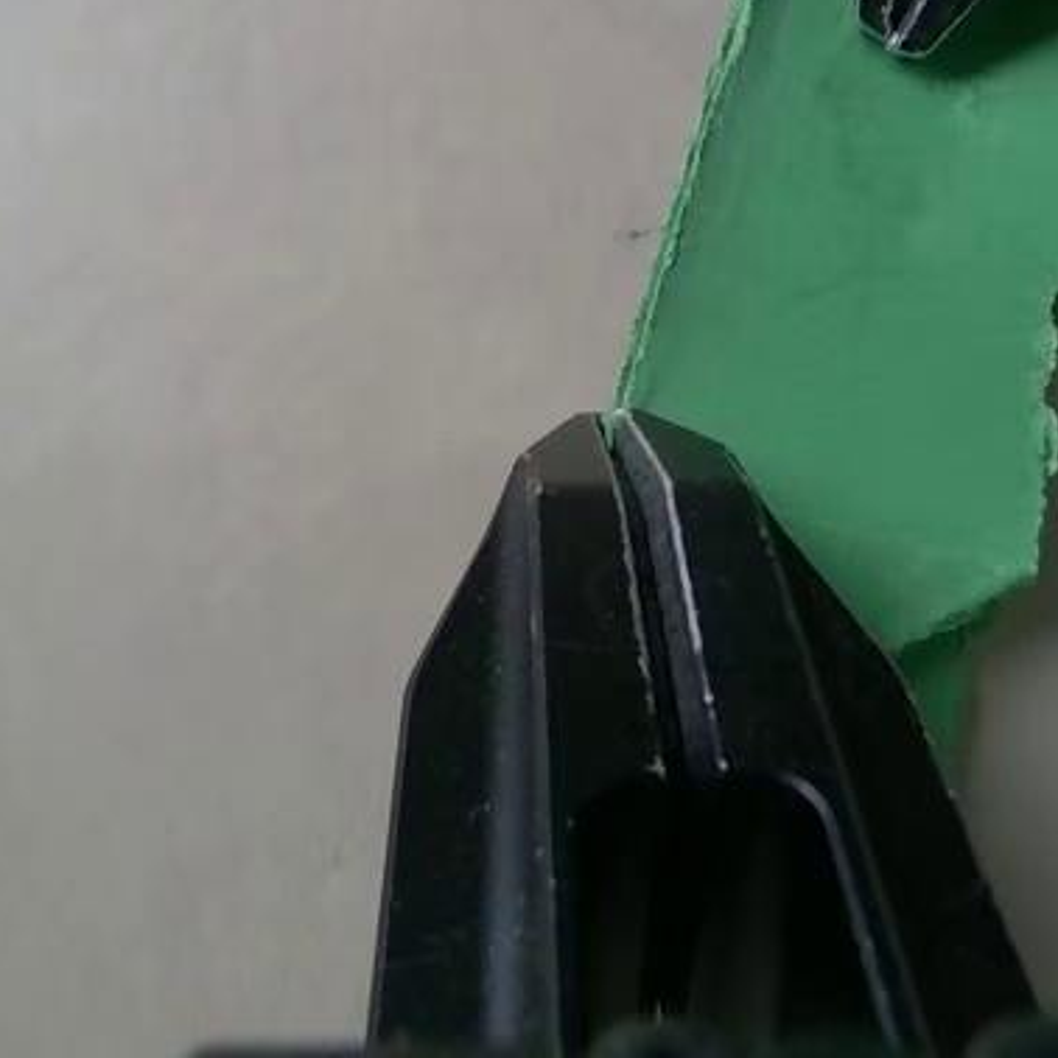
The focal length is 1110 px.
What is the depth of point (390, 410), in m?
0.109
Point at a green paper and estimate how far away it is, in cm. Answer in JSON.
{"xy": [880, 211], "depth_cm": 11.4}
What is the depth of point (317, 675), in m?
0.099
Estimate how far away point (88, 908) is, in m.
0.091
